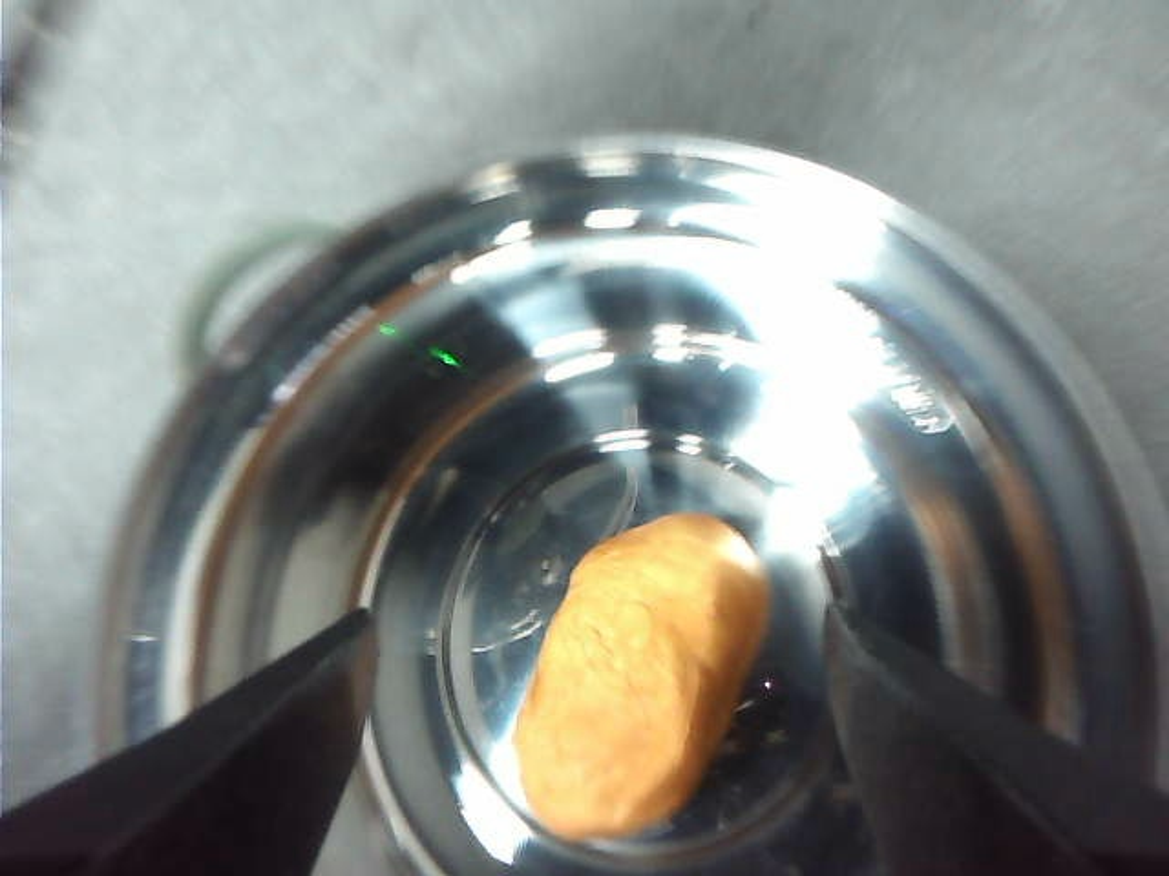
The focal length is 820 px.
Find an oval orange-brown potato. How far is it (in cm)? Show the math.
Location: (654, 630)
Edges: (576, 838), (700, 514)
Size in pixels = √((700 − 576)² + (838 − 514)²) = 347 px
Actual size ≈ 8.8 cm
Depth = focal length × actual size ÷ size in pixels = 820 × 8.8 ÷ 347 = 20.8 cm
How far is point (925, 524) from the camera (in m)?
0.224
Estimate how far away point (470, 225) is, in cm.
22.2
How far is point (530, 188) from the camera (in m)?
0.216
